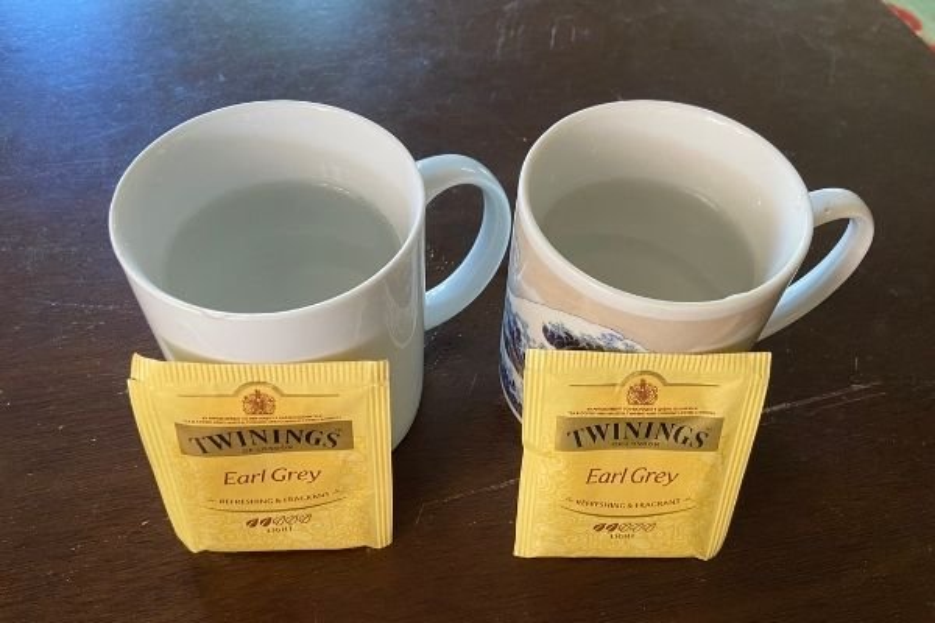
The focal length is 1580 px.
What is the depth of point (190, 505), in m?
0.420
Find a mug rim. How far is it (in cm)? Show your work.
Pixel: (264, 315)
Opposite edges: (108, 231), (423, 197)
Size in the image = √((423 − 108)² + (231 − 197)²) = 317 px
Real size ≈ 8.0 cm
Distance = focal length × real size / size in the image = 1580 × 8.0 / 317 = 39.9 cm
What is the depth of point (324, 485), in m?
0.420
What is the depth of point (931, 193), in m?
0.544
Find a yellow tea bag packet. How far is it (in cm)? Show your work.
Pixel: (268, 452)
Opposite edges: (137, 424), (390, 477)
Size in the image = √((390 − 137)² + (477 − 424)²) = 258 px
Real size ≈ 6.7 cm
Distance = focal length × real size / size in the image = 1580 × 6.7 / 258 = 41.0 cm
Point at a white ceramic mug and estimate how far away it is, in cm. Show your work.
Pixel: (315, 161)
Opposite edges: (116, 195), (490, 279)
Size in the image = √((490 − 116)² + (279 − 195)²) = 383 px
Real size ≈ 10.6 cm
Distance = focal length × real size / size in the image = 1580 × 10.6 / 383 = 43.7 cm
